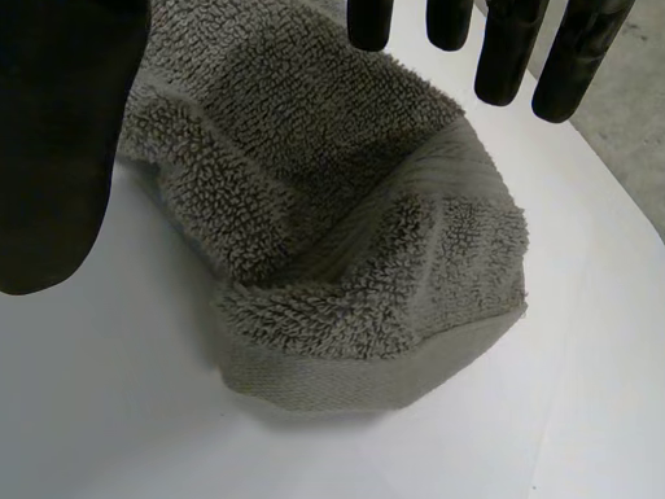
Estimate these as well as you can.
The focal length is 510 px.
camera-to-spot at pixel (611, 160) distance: 23.4 in
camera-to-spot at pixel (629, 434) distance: 12.6 in
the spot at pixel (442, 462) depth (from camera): 8.1 in
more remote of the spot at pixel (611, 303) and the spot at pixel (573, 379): the spot at pixel (611, 303)
